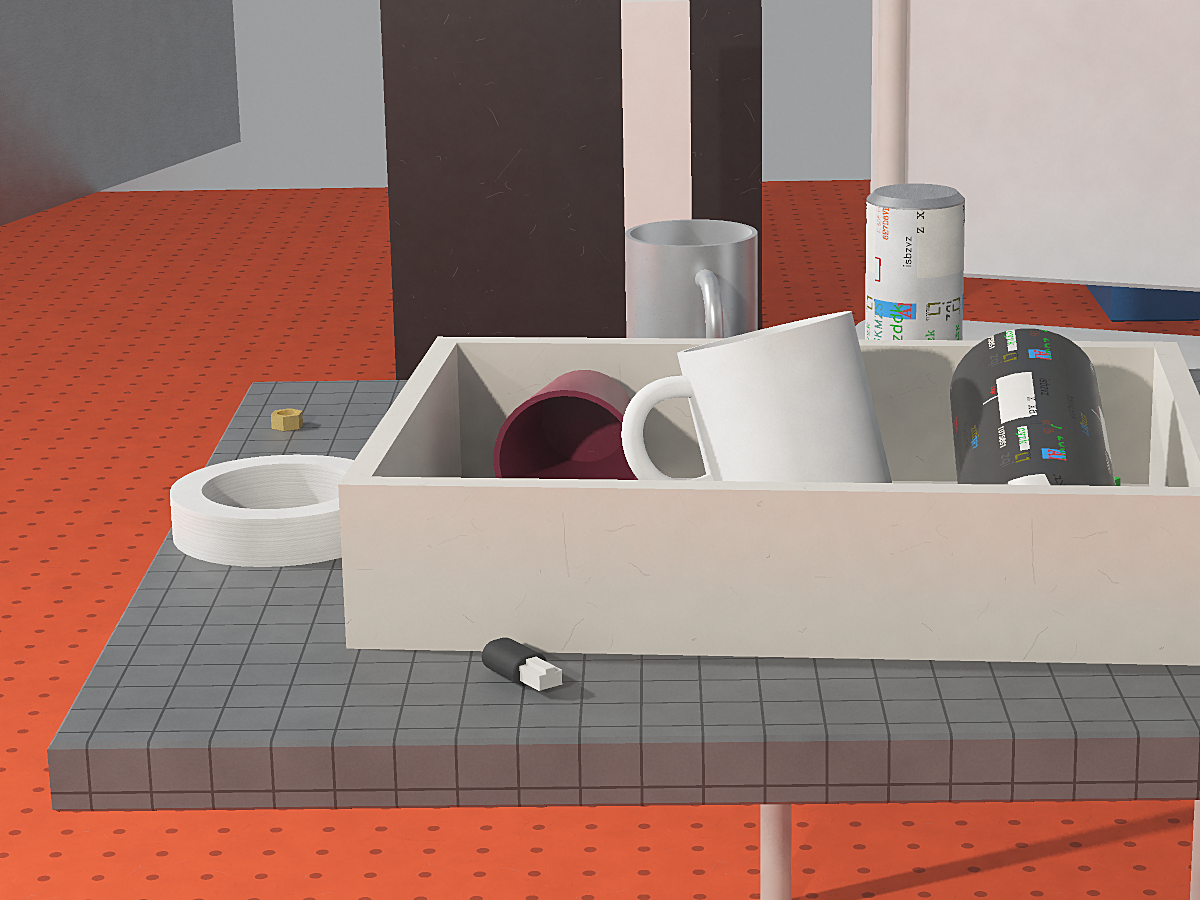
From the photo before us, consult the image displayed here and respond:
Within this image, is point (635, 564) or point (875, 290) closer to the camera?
point (635, 564)

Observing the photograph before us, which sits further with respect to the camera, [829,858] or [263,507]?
[829,858]

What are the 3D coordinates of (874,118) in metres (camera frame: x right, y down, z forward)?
(0.265, -0.319, 2.518)

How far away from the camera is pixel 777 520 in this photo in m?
1.10

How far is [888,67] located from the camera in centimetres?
248.6

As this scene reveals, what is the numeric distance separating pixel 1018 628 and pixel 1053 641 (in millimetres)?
16

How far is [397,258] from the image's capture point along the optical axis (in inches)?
159.85

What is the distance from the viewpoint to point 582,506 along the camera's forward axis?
1111mm

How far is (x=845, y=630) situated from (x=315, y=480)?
0.33m

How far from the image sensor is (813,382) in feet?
3.85

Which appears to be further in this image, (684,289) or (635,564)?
(684,289)

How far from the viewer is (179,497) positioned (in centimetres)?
127.6

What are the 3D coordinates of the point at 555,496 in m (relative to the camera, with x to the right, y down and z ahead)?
(-0.019, 0.020, 1.111)

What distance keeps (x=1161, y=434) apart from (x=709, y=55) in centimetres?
274.8

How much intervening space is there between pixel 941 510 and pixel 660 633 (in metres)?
0.13

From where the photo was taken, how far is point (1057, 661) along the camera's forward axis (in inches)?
43.62

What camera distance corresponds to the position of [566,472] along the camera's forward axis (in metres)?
1.33
